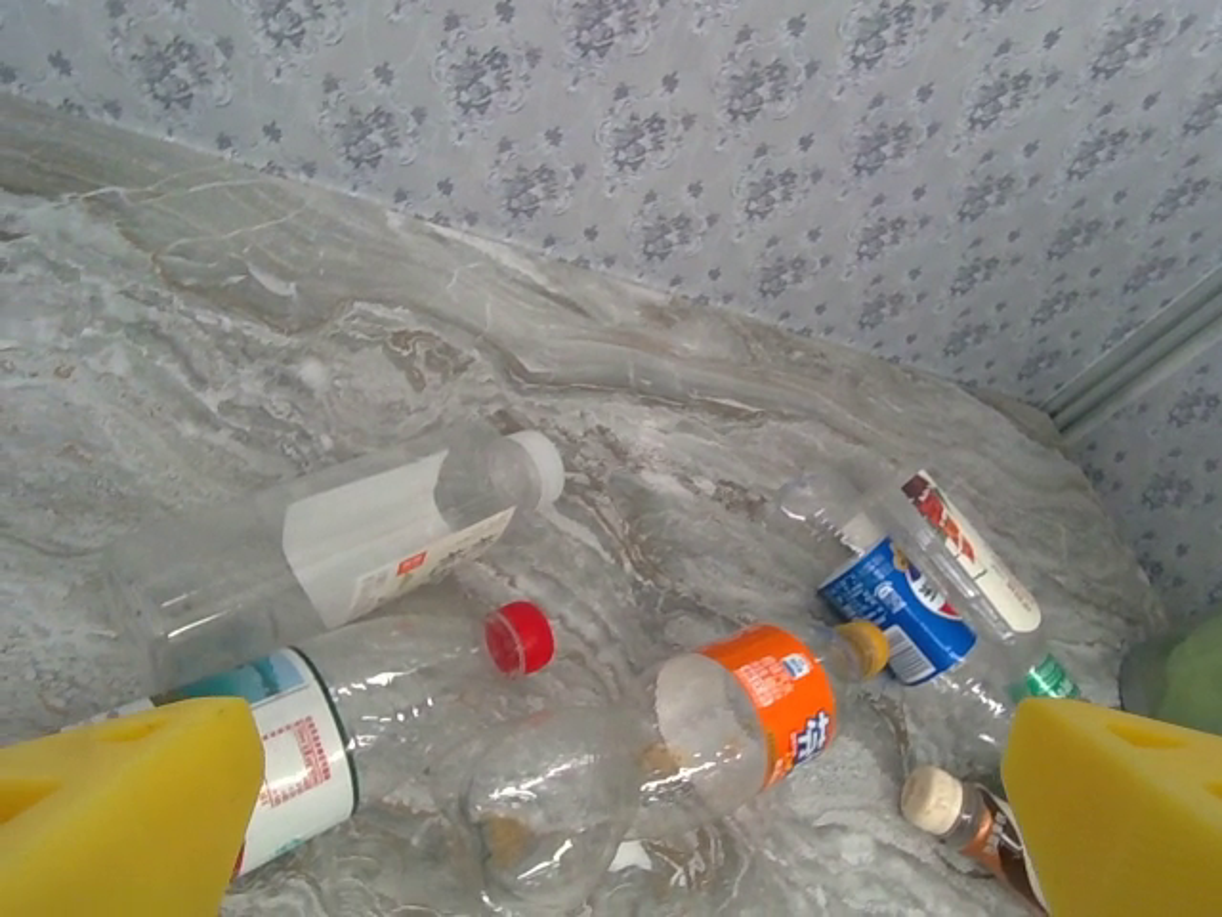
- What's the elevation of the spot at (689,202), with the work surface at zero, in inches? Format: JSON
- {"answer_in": 3}
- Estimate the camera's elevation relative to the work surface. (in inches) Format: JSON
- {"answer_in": 13}
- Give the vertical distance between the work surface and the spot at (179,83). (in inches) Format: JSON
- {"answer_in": 1}
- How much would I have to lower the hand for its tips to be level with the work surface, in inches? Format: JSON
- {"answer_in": 10}
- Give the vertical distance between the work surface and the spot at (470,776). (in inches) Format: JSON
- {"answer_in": 2}
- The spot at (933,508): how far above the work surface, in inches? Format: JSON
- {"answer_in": 3}
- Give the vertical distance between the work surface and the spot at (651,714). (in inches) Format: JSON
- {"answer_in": 2}
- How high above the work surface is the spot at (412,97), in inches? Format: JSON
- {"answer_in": 3}
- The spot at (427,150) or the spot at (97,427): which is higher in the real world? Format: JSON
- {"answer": "spot at (427,150)"}
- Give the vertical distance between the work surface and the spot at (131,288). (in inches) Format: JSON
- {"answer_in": 0}
